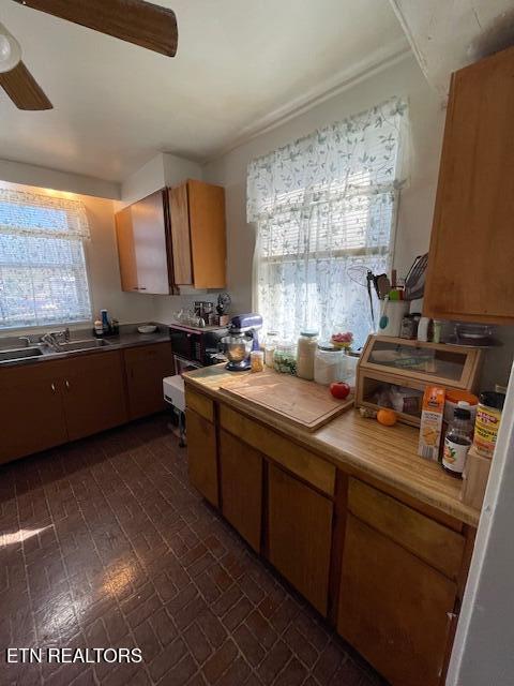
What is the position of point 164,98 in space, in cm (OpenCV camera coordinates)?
(-52, -138, 156)

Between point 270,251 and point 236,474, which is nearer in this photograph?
point 236,474

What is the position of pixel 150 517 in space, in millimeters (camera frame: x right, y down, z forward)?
(-640, 1045, 1670)

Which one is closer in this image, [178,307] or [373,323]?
[373,323]

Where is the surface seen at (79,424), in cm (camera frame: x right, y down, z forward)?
(-149, 69, 234)

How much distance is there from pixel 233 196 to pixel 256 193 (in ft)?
1.16

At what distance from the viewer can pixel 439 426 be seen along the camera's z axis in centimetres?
87

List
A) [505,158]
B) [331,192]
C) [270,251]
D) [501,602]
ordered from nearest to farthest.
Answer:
[501,602] < [505,158] < [331,192] < [270,251]

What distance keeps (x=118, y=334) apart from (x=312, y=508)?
8.77 ft

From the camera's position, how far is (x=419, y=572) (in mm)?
797

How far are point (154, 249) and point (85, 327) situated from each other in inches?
48.0

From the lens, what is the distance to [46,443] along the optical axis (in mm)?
2201

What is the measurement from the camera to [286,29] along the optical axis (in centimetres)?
114

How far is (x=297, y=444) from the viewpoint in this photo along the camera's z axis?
1078 millimetres

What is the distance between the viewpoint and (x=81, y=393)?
2.32 meters

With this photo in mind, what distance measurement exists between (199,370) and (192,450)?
0.49 m

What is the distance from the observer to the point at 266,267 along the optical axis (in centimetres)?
196

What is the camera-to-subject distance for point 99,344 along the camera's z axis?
2.78 metres

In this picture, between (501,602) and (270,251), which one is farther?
(270,251)

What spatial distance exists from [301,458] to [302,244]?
3.98 ft

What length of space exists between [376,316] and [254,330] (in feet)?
2.62

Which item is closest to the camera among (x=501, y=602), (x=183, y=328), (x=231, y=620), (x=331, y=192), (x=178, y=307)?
(x=501, y=602)

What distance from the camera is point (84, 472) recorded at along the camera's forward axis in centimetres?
207
